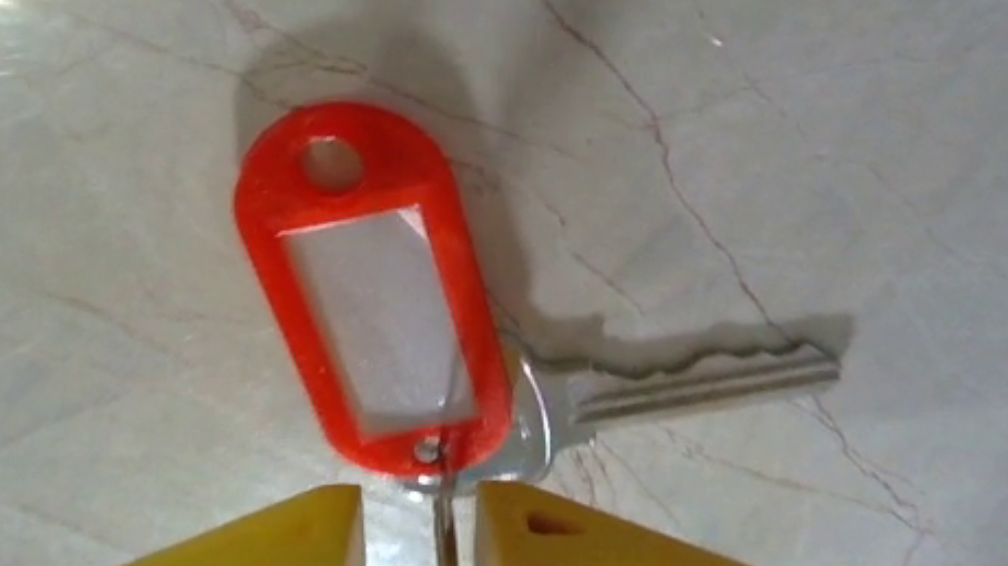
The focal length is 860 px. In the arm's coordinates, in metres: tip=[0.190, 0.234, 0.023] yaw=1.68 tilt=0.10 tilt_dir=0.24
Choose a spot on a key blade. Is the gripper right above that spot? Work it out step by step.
Key blade: at (700, 380)
Where the gripper would land: (415, 457)
Offset right in the image ~ 0.033 m
Offset up in the image ~ 0.008 m
Image right, in the arm's axes = (cos(yaw), sin(yaw)) = (cos(1.68), sin(1.68)) = (-0.109, 0.994)
Image up, in the arm's axes = (-sin(yaw), cos(yaw)) = (-0.994, -0.109)
Move = offset right * image right + offset up * image up = 0.033 * (-0.109, 0.994) + 0.008 * (-0.994, -0.109) = (-0.012, 0.032) m
New position = tip + move = (0.190, 0.234) + (-0.012, 0.032) = (0.178, 0.266) m
Distance to move = sqrt((-0.012)**2 + 0.032**2) = 0.034 m
Lined up (within 0.02 m)? 0.034 >= 0.02, so no
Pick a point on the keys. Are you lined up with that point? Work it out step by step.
Keys: at (529, 413)
Where the gripper would land: (415, 457)
Offset right in the image ~ 0.013 m
Offset up in the image ~ 0.003 m
Image right, in the arm's axes = (cos(yaw), sin(yaw)) = (cos(1.68), sin(1.68)) = (-0.109, 0.994)
Image up, in the arm's axes = (-sin(yaw), cos(yaw)) = (-0.994, -0.109)
Move = offset right * image right + offset up * image up = 0.013 * (-0.109, 0.994) + 0.003 * (-0.994, -0.109) = (-0.004, 0.013) m
New position = tip + move = (0.190, 0.234) + (-0.004, 0.013) = (0.186, 0.247) m
Distance to move = sqrt((-0.004)**2 + 0.013**2) = 0.014 m
Lined up (within 0.02 m)? 0.014 < 0.02, so yes
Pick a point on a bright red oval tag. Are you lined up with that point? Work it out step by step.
Bright red oval tag: at (373, 281)
Where the gripper would land: (415, 457)
Offset right in the image ~ -0.004 m
Offset up in the image ~ 0.024 m
Image right, in the arm's axes = (cos(yaw), sin(yaw)) = (cos(1.68), sin(1.68)) = (-0.109, 0.994)
Image up, in the arm's axes = (-sin(yaw), cos(yaw)) = (-0.994, -0.109)
Move = offset right * image right + offset up * image up = -0.004 * (-0.109, 0.994) + 0.024 * (-0.994, -0.109) = (-0.023, -0.007) m
New position = tip + move = (0.190, 0.234) + (-0.023, -0.007) = (0.167, 0.227) m
Distance to move = sqrt((-0.023)**2 + (-0.007)**2) = 0.024 m
Lined up (within 0.02 m)? 0.024 >= 0.02, so no
